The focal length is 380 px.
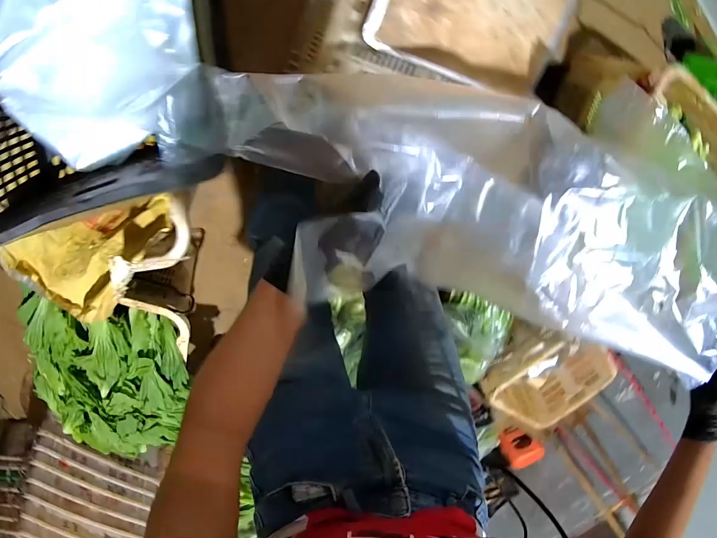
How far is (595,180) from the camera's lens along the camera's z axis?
275mm

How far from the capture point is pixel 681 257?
0.928 feet

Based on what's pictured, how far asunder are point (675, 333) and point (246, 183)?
1094mm

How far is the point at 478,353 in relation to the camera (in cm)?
119.4

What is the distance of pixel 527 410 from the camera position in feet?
5.156

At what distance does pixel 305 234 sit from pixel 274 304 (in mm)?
73

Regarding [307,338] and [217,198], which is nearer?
[307,338]

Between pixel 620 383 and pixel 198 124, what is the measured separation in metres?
2.411

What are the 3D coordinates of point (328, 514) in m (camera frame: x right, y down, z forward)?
(-0.035, 0.258, 0.338)

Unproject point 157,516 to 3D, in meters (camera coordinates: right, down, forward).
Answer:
(-0.156, 0.188, 0.212)

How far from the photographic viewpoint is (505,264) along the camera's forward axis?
362 millimetres

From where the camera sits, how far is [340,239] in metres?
0.350

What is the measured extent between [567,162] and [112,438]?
1.201m

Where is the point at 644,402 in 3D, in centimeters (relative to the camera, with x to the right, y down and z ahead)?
(166.4, 79.0, 164.0)

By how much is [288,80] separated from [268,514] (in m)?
0.485

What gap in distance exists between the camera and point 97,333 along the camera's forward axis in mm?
706

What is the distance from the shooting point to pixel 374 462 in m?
0.380

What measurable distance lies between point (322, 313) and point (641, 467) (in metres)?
2.278

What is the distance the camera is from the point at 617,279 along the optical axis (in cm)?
31.3
